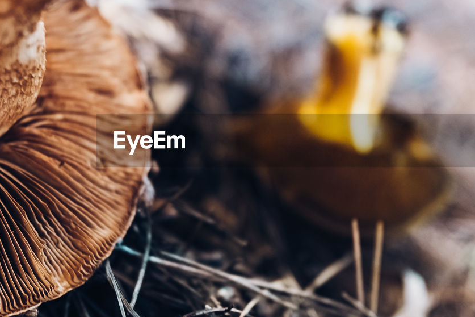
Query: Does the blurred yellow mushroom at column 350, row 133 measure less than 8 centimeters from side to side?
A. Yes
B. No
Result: A
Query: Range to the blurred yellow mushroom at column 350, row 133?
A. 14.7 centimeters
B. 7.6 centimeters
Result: A
